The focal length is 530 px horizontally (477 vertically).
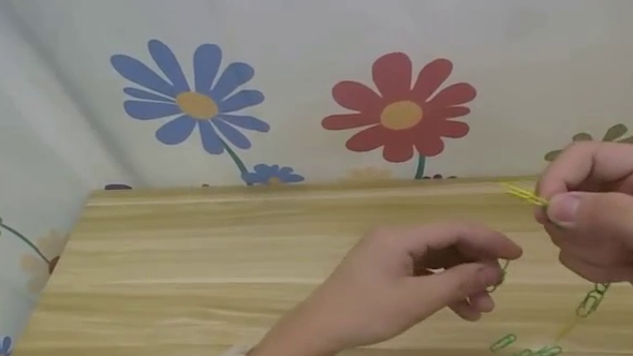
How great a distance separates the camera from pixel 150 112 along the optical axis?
0.581 m

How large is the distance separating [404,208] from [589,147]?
0.340 m

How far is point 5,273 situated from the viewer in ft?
1.866

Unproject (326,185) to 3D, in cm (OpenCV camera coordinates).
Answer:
(1.1, 1.1, 64.6)

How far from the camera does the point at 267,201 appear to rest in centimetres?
62.5

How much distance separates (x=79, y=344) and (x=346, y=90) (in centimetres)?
39.9

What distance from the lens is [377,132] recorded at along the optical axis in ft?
1.884

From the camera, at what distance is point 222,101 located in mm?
552

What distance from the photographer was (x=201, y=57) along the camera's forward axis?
51.2cm

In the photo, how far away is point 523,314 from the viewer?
0.476 metres

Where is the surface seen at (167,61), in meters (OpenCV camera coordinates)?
(-0.140, -0.119, 0.521)

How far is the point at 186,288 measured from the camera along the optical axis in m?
0.548

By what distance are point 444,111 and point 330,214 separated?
169 millimetres

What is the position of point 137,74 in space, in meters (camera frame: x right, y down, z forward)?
(-0.176, -0.110, 0.542)

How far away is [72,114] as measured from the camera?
1.962ft
